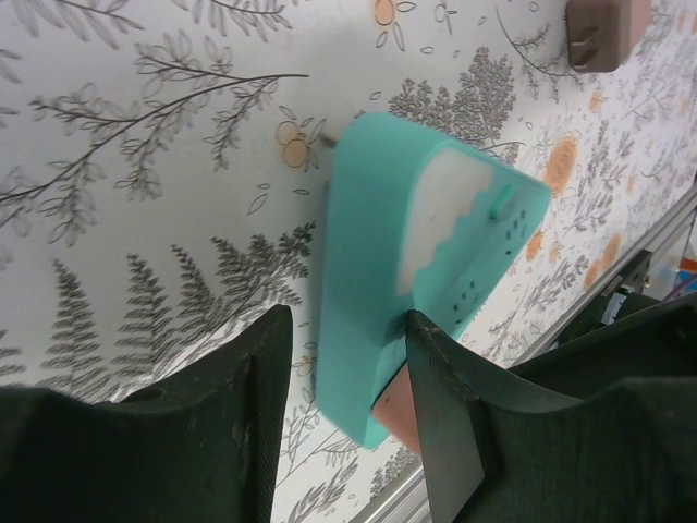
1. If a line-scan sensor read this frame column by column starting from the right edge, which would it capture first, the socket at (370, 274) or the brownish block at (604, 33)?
the brownish block
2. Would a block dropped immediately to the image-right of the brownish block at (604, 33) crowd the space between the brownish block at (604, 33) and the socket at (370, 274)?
no
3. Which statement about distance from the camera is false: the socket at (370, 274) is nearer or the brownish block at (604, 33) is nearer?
the brownish block is nearer
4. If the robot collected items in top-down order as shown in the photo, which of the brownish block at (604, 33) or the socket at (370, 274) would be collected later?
the socket
